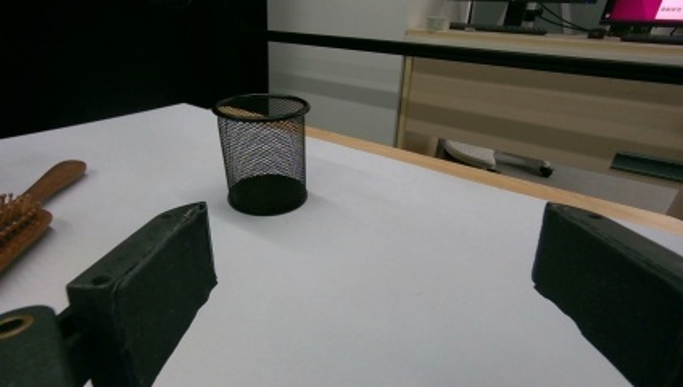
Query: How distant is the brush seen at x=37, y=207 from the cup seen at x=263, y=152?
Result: 0.196 metres
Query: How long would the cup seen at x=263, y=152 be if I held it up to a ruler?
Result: 0.125 metres
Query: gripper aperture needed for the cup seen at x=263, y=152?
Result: 0.075 metres
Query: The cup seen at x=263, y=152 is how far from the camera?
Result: 0.307 metres
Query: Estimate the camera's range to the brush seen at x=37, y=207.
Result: 0.295 metres
